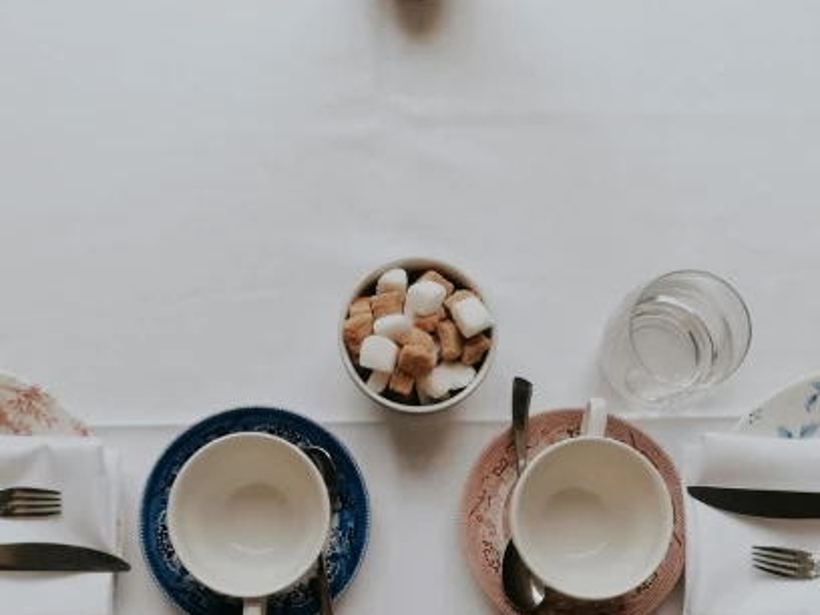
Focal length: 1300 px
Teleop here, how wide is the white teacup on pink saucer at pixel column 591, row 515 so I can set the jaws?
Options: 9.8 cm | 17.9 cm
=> 9.8 cm
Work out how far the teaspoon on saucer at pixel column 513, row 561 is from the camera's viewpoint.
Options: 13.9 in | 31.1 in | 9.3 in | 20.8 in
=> 31.1 in
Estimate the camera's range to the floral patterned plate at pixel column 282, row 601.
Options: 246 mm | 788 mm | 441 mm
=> 788 mm
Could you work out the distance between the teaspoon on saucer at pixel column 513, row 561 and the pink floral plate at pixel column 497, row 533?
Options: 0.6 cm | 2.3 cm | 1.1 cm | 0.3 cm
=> 2.3 cm
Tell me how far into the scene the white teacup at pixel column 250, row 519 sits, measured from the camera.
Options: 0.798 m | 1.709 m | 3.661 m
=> 0.798 m
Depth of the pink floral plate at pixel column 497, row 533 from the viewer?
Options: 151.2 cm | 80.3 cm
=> 80.3 cm
